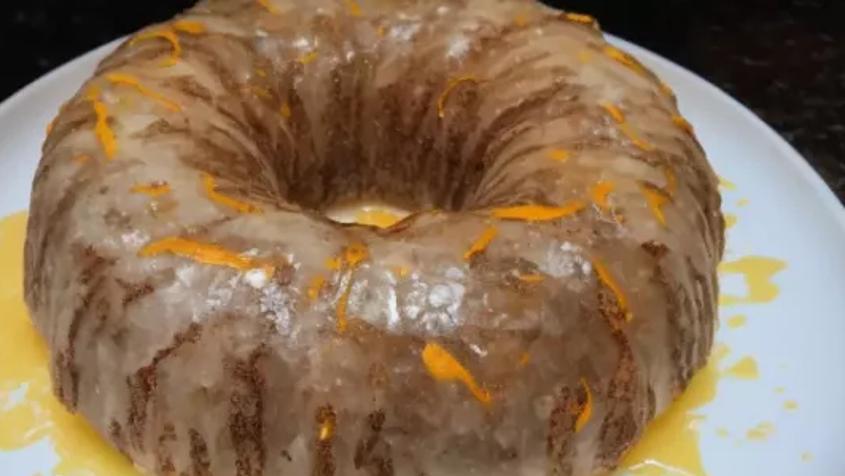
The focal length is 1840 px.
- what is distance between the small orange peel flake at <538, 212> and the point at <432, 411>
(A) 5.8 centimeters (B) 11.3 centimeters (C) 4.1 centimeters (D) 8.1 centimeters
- D
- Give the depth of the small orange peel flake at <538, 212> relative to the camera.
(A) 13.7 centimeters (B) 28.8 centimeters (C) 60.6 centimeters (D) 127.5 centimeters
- C
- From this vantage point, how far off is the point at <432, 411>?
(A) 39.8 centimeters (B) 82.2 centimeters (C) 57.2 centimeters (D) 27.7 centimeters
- C
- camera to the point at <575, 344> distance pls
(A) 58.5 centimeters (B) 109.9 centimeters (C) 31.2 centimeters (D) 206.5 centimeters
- A
